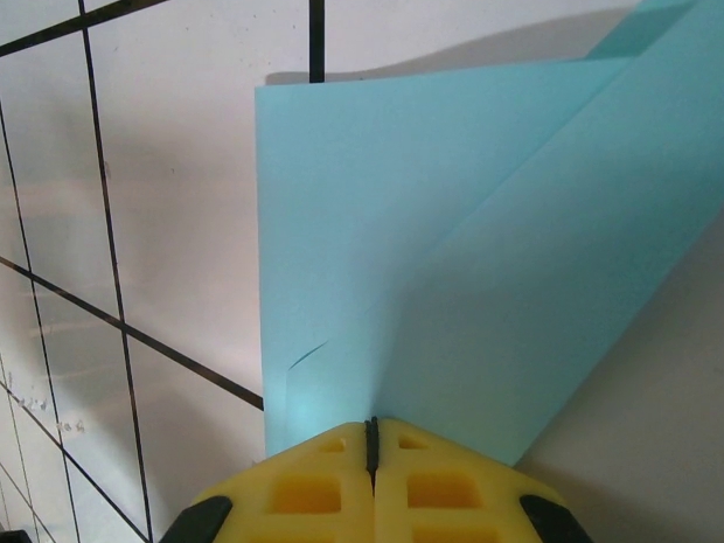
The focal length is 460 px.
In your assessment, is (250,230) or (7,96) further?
(7,96)

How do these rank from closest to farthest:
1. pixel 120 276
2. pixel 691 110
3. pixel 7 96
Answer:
1. pixel 691 110
2. pixel 120 276
3. pixel 7 96

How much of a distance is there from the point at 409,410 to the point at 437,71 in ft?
0.196

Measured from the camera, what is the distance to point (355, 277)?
90 mm

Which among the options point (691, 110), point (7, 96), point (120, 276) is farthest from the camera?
point (7, 96)

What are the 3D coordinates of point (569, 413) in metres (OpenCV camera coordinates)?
(0.031, 0.021, 0.068)

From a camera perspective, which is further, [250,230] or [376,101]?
[250,230]

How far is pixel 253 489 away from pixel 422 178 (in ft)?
0.178

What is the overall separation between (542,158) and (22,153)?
0.222m

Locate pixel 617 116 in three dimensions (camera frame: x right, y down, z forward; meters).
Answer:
(0.032, -0.019, 0.057)

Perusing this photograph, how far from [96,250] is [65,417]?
0.401ft

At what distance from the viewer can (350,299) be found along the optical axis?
0.301ft

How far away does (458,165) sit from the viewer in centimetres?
7.2

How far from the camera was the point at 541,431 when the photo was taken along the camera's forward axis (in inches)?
2.81

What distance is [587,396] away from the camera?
0.066 metres

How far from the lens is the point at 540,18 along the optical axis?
0.198 ft

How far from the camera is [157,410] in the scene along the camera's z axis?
0.533ft

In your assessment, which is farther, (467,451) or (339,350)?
(339,350)

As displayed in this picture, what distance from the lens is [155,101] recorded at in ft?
0.405

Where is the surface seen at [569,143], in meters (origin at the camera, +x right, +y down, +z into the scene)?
(0.027, -0.017, 0.061)

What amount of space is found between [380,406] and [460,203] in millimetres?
44

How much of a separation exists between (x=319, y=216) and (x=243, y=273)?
0.102ft

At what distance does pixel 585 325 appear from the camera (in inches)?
2.52
